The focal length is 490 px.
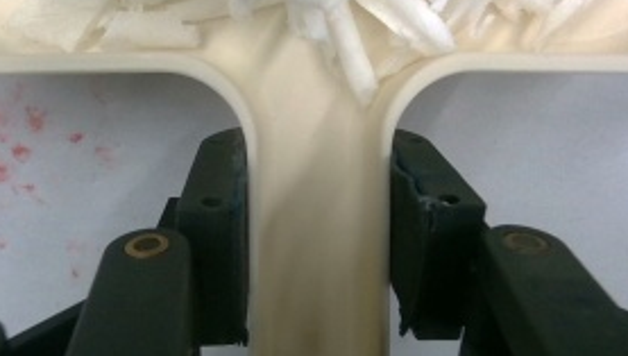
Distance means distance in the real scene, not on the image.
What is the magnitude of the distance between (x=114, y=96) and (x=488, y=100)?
8.3cm

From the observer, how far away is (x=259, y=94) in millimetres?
94

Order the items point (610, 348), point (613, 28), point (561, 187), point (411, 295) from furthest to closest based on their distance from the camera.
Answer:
1. point (561, 187)
2. point (613, 28)
3. point (411, 295)
4. point (610, 348)

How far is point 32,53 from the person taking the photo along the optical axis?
0.293 feet

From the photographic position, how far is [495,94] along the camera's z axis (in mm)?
113

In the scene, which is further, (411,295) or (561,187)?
(561,187)

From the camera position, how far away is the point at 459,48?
95mm

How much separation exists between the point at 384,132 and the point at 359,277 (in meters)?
0.031

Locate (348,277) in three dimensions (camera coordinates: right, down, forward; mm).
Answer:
(7, 20, 99)

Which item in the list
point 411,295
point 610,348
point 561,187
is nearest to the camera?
point 610,348

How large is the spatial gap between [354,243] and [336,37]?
3.9 centimetres

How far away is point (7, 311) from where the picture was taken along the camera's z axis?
114 mm

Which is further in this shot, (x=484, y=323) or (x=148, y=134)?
(x=148, y=134)

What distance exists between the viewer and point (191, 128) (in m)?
0.109

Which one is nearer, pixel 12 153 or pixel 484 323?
pixel 484 323

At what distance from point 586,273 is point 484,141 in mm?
59

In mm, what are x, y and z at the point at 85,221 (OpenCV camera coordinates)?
(-53, 10, 111)

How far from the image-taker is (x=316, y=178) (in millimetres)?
96

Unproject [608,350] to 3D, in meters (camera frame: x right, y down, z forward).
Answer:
(0.029, 0.017, 0.049)

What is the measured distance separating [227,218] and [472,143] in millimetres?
71

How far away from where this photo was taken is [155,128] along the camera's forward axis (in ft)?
0.356

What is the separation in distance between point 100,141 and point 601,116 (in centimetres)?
11.4

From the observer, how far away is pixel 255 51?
0.093 metres
